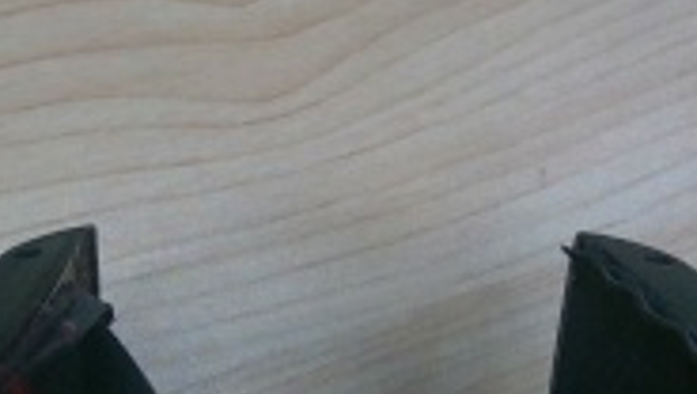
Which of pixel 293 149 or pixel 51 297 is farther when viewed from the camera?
pixel 293 149

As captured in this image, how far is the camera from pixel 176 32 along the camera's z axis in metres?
0.16

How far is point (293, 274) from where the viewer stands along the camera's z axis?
0.14 metres

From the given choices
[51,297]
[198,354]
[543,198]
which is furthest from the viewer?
[543,198]

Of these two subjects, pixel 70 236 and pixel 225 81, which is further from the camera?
pixel 225 81

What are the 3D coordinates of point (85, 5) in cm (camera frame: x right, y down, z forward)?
(-5.4, -3.9, 16.6)

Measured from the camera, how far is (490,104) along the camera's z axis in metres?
0.16

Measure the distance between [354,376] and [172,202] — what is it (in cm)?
4.4

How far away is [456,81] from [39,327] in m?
0.10

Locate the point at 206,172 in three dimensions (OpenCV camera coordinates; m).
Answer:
(-0.026, -0.004, 0.146)

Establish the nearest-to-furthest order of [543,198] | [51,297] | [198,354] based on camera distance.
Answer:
[51,297] < [198,354] < [543,198]

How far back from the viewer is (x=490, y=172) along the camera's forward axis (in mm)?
151

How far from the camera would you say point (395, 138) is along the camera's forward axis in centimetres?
15.3

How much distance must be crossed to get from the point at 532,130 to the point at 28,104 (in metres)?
0.09

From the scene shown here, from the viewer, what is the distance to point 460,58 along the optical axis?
164 millimetres

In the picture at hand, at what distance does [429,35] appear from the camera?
0.17m

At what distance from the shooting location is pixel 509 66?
0.16m

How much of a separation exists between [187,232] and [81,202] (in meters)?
0.02

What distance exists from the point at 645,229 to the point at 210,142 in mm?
77

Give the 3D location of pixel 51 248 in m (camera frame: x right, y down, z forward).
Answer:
(-0.035, 0.006, 0.093)

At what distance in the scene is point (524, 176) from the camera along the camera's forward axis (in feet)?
0.49

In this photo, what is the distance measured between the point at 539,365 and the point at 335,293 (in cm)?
3.4

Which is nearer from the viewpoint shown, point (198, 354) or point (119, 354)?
point (119, 354)
